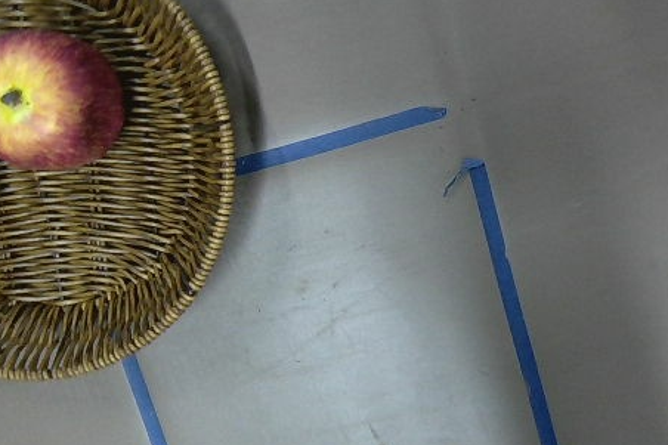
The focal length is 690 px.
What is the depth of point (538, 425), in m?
0.422
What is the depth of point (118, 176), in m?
0.398
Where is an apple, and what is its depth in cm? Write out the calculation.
Pixel: (45, 93)
Edges: (45, 31), (45, 169)
Size in pixels = 169 - 31 = 138 px
True size ≈ 6.7 cm
Distance = focal length · true size / size in pixels = 690 · 6.7 / 138 = 33.5 cm
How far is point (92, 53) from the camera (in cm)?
35.1
